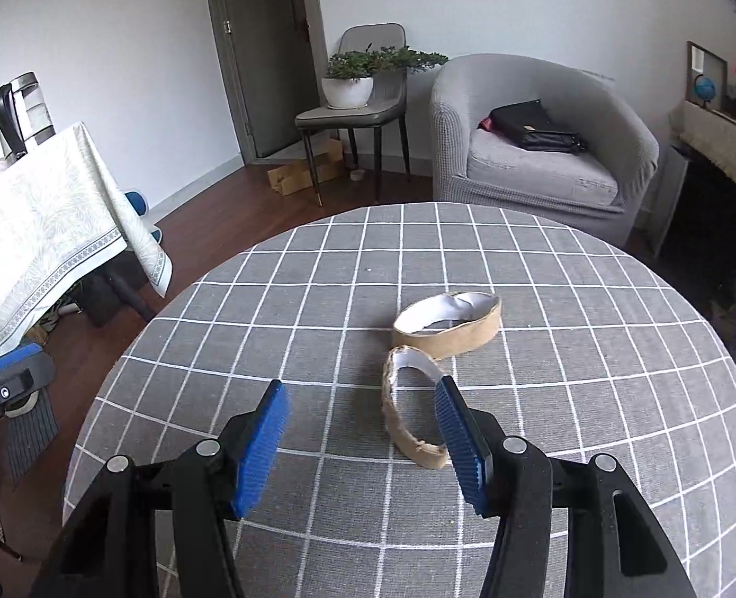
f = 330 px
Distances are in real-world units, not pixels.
Measured point to point, the spot at <197, 83> and the spot at <292, 473> are 2315 millimeters apart.
The straight-line distance between the spot at <479, 32> and the spot at <550, 181> is 832 millimeters.
The spot at <550, 181> appears at a camera distance of 773 millimeters.
The camera sees the spot at <479, 32> at a depth of 977 millimeters.
From the viewpoint of this photo, the spot at <197, 83> is 1554 millimeters away.
The nearer to the camera, of the spot at <468, 44> and the spot at <383, 408>, is the spot at <383, 408>.
Of the spot at <394, 54> and the spot at <292, 473>, the camera is closer to the spot at <292, 473>.
